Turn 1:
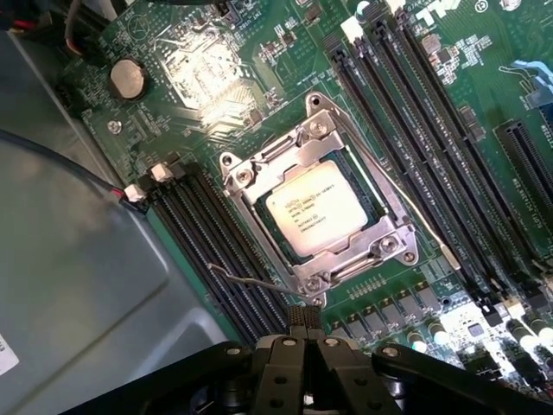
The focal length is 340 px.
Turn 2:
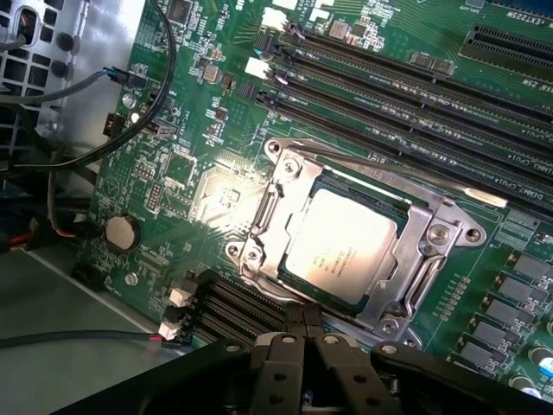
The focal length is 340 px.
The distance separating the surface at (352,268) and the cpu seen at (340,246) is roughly 1 cm.
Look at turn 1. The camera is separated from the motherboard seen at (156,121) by 19 cm.
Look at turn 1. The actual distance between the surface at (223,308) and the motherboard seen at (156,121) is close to 11 cm.
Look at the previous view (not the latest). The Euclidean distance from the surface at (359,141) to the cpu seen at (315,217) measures 4 cm.
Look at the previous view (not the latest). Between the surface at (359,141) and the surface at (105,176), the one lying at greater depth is the surface at (105,176).
